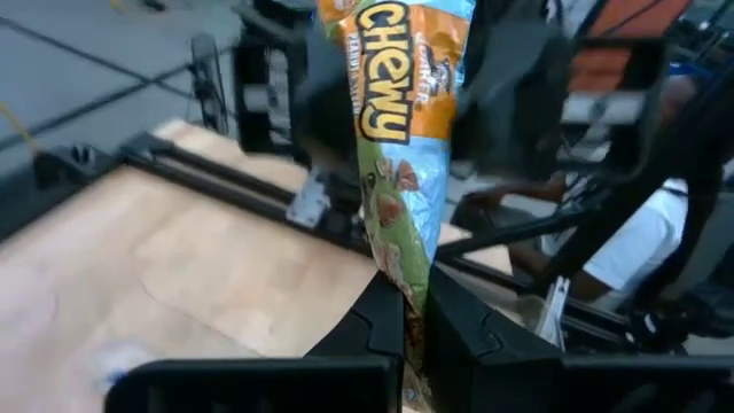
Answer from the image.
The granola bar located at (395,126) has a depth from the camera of 88 mm.
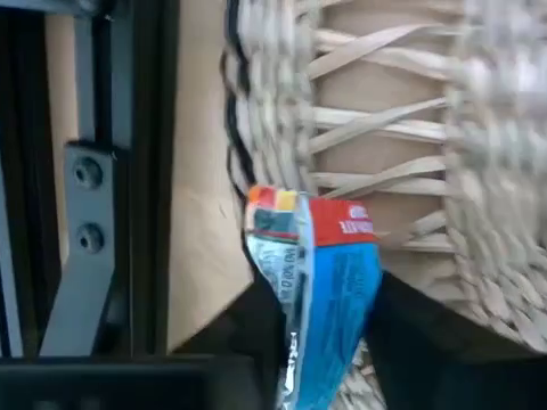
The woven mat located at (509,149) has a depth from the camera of 84 mm.
